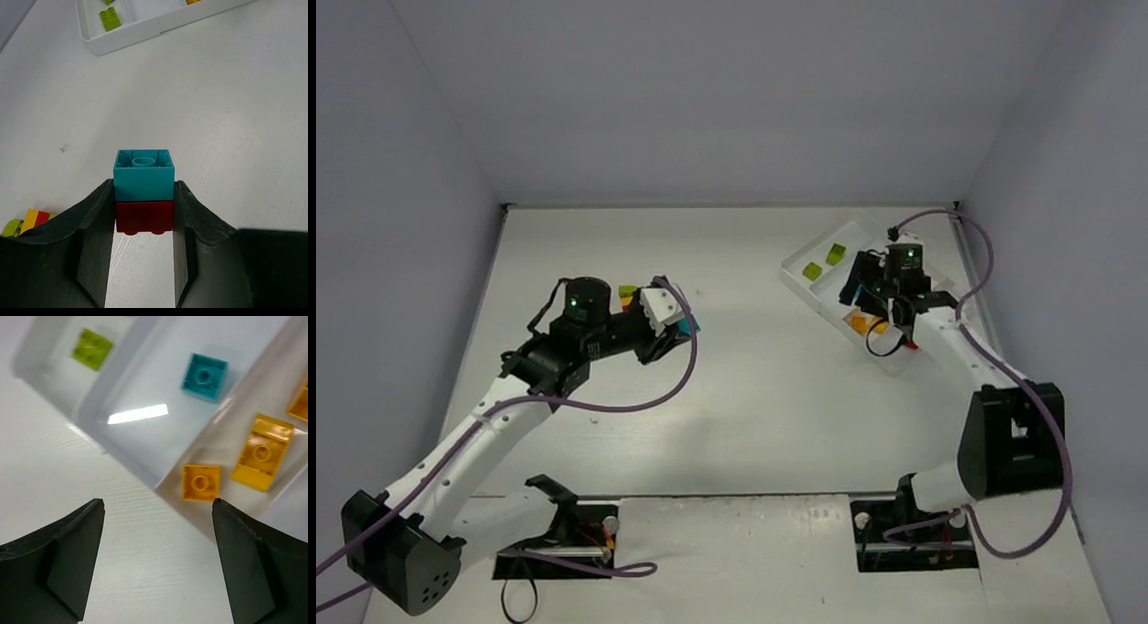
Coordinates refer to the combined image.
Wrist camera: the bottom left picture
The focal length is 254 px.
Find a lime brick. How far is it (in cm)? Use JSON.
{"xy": [91, 345], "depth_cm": 24.3}
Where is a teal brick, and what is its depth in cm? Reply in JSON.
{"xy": [205, 376], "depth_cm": 22.0}
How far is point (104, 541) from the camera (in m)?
0.280
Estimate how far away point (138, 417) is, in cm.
25.5
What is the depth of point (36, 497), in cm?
30.3
